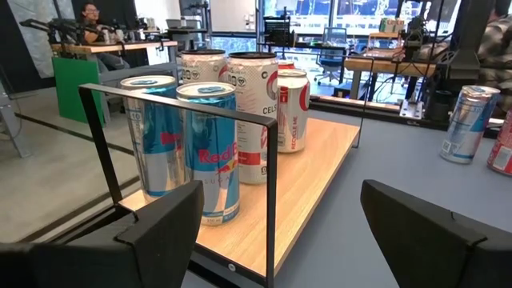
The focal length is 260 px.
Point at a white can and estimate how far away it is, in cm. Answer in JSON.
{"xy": [292, 79], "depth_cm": 37.0}
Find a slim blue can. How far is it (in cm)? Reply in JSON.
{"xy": [155, 124], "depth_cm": 25.0}
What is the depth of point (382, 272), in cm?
27.0
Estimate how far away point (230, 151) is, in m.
0.236
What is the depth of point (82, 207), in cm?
174.8
